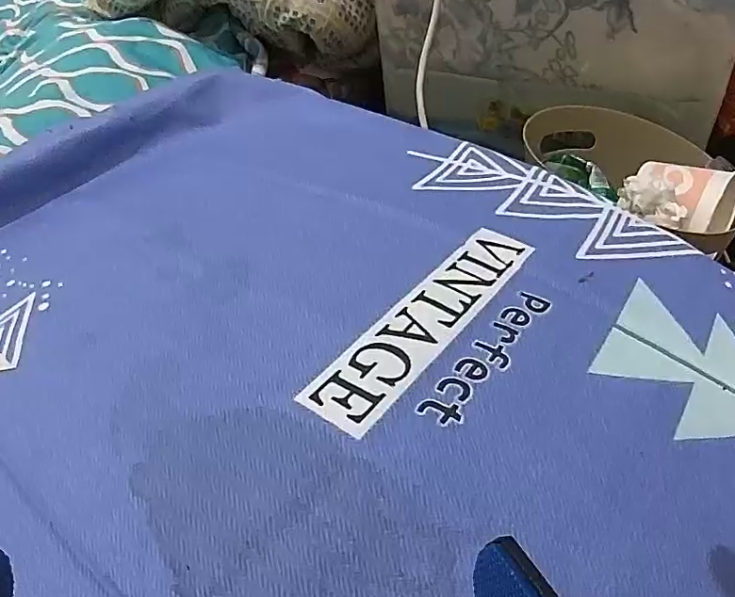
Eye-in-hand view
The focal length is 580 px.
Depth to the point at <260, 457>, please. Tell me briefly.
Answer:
In camera coordinates, the point at <260, 457> has a depth of 226 millimeters.
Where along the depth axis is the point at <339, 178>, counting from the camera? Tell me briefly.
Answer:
The range from the camera to the point at <339, 178> is 407 millimeters.
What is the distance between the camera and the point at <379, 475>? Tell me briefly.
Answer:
The camera sees the point at <379, 475> at a depth of 220 millimeters.
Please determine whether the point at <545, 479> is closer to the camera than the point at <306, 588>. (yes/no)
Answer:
no
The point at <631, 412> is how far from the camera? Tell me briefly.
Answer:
The range from the camera to the point at <631, 412> is 246 millimeters.
